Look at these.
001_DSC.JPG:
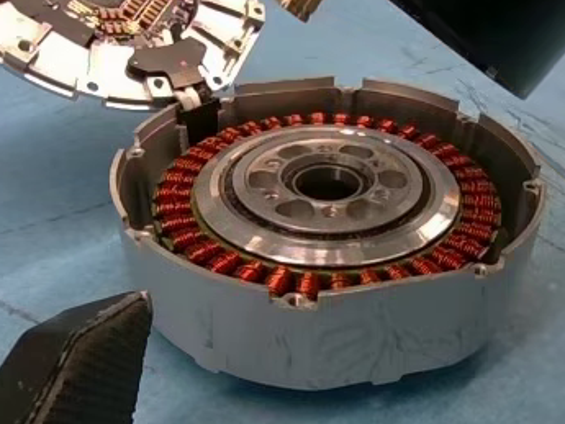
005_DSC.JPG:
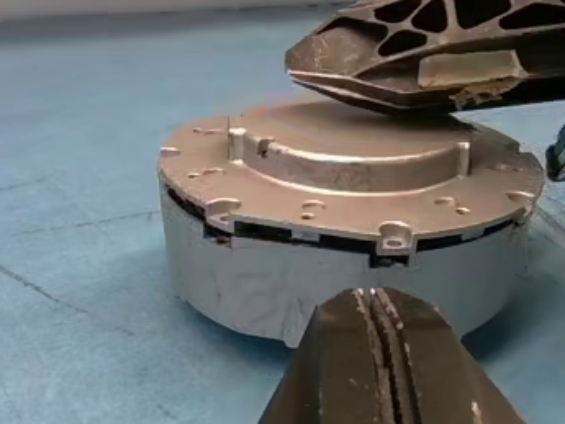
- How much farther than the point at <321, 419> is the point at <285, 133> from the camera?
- 8.6 cm.
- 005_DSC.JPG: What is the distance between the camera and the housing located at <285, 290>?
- 13.2 cm.
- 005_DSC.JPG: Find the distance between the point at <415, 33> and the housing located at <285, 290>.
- 6.6 cm.
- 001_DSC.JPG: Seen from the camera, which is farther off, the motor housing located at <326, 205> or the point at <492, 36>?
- The motor housing located at <326, 205>.
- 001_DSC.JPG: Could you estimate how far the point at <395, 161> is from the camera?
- 15.8 cm.
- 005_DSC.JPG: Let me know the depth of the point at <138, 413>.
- 13.3 cm.
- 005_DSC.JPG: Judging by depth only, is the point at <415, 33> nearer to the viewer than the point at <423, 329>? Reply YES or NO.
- NO.
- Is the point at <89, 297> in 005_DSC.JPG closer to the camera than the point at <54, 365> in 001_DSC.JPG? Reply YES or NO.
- NO.
